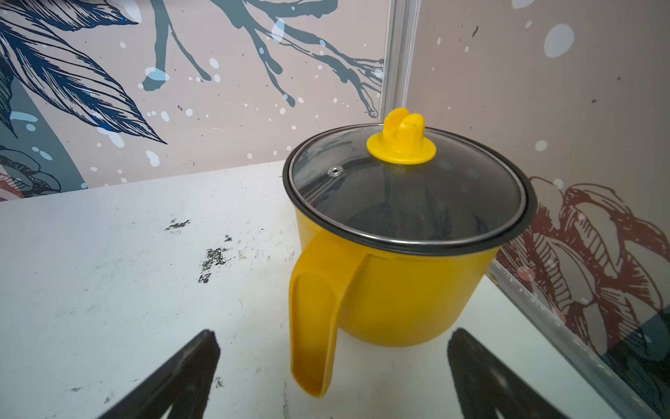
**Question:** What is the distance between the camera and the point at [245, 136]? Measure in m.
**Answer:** Approx. 0.454 m

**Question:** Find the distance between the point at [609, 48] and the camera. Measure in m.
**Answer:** Approx. 0.175 m

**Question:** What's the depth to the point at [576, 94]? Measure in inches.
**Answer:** Approx. 7.8 in

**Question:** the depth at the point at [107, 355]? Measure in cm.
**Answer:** Approx. 19.4 cm

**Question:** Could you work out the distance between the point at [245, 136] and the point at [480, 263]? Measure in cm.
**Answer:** Approx. 43.6 cm

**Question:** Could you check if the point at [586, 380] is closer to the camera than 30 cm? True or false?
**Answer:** True

